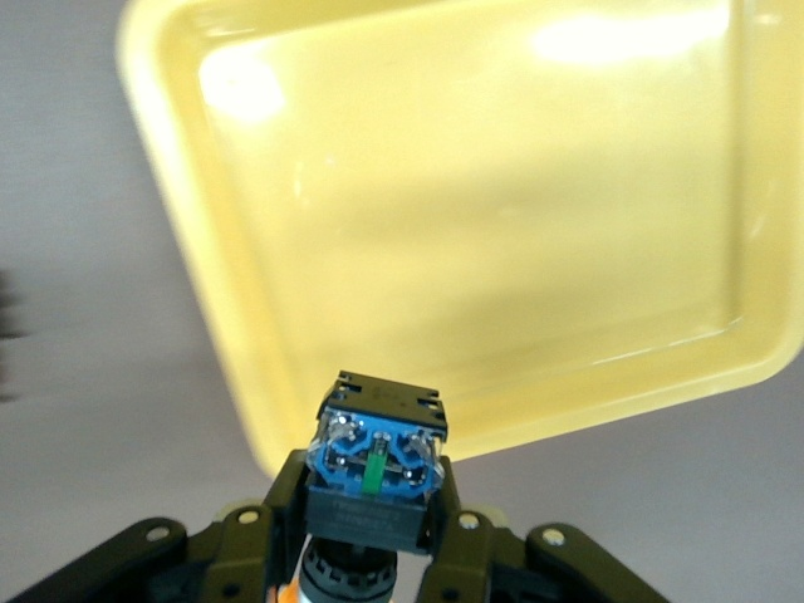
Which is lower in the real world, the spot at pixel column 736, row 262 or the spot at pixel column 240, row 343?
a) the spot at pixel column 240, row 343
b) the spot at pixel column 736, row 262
b
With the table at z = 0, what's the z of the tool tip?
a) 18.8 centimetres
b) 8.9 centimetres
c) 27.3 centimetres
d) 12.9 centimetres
d
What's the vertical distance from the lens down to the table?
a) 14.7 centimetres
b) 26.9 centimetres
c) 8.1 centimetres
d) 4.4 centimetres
b
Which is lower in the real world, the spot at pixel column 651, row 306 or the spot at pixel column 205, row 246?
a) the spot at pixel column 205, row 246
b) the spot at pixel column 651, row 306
b
